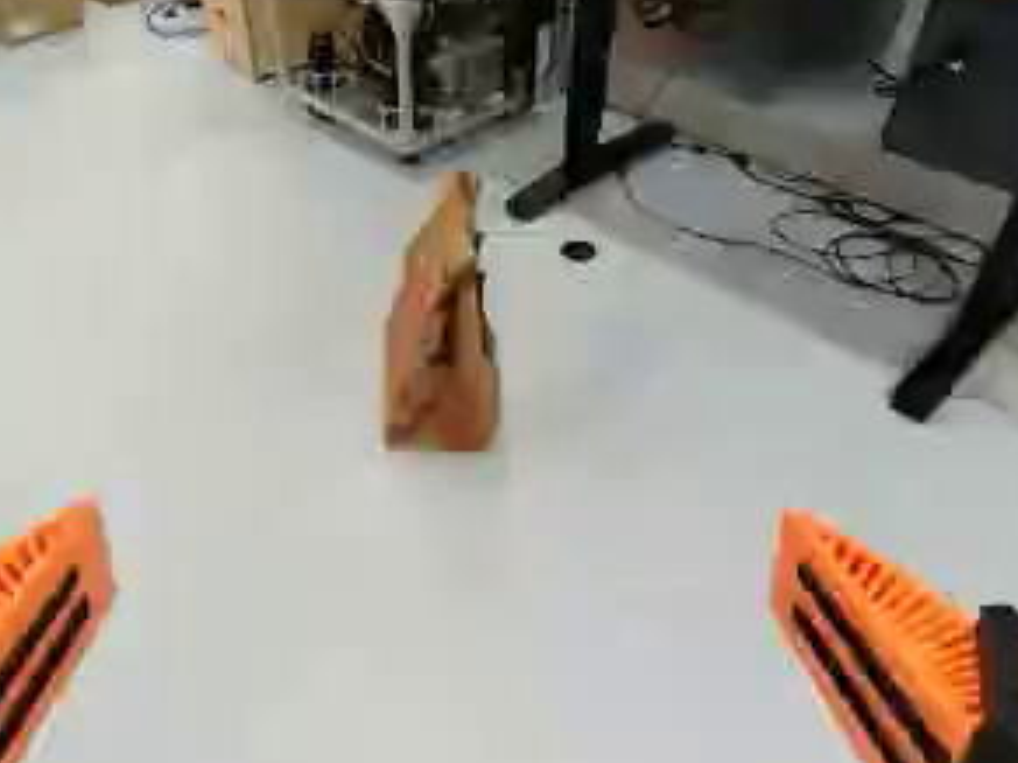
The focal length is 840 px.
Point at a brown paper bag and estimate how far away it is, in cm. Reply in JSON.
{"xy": [439, 390], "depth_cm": 125.9}
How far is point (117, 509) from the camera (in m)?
1.239
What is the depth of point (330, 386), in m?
1.439
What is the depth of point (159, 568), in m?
1.164
